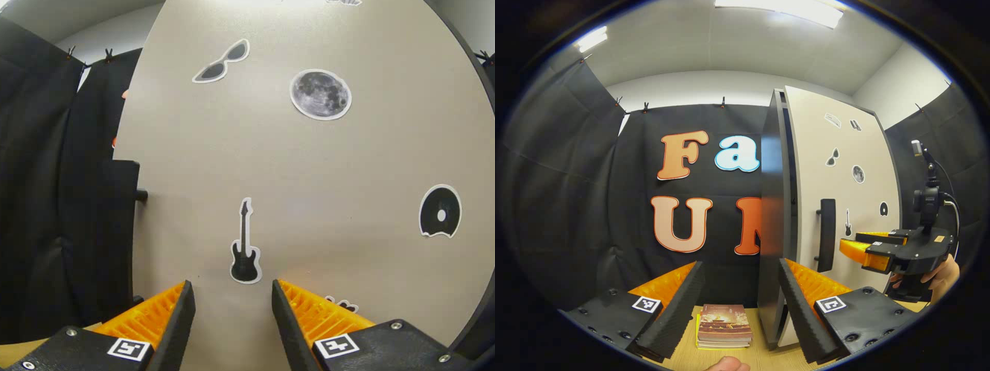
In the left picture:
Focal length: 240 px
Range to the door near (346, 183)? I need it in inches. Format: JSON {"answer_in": 5.0}
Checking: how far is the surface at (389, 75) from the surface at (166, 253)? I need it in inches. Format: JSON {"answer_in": 8.0}
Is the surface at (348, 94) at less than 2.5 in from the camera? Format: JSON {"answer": false}
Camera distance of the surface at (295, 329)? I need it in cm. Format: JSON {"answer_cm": 8.5}
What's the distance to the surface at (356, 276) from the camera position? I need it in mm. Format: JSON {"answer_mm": 123}
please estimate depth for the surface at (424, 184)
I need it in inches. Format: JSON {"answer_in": 4.6}
